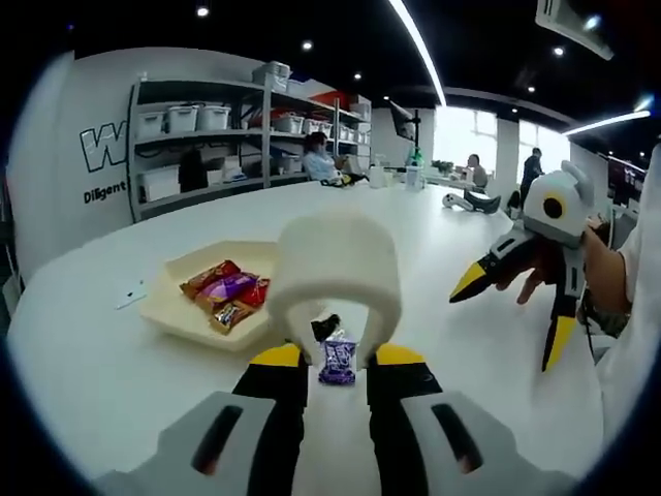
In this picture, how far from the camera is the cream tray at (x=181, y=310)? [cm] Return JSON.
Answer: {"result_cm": 19.2}
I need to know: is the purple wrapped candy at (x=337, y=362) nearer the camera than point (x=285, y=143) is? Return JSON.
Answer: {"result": true}
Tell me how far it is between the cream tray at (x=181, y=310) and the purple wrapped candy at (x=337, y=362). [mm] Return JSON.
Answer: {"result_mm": 179}
